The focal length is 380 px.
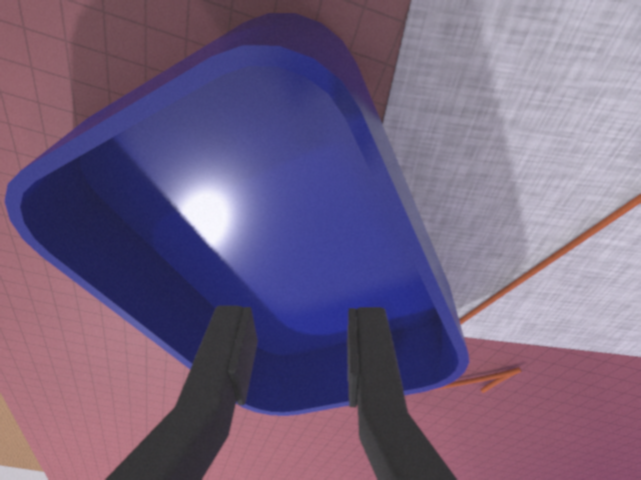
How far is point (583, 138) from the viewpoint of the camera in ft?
0.57

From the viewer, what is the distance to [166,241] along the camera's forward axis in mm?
224

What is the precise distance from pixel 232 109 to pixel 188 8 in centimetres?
4.1

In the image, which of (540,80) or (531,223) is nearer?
(540,80)

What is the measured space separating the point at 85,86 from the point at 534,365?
34.9 centimetres

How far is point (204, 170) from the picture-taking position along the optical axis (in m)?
0.19

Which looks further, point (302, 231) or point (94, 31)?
point (302, 231)

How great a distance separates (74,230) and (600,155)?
0.840ft

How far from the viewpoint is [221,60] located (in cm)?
11.3

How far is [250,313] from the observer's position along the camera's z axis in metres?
0.11

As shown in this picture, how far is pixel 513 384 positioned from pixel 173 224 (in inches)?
11.78

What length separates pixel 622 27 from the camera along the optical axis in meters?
0.14

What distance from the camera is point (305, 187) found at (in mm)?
194

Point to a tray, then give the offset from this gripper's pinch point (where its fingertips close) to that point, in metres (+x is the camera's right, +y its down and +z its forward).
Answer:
[249, 214], offset (-0.033, -0.039, 0.095)

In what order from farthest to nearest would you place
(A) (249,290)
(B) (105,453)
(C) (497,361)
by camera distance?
(B) (105,453) → (C) (497,361) → (A) (249,290)

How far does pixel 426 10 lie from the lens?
0.469 ft

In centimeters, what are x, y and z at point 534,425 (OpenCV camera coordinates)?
(20.9, 18.1, 36.7)

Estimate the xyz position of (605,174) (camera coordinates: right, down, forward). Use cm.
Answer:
(13.9, -3.2, 18.4)
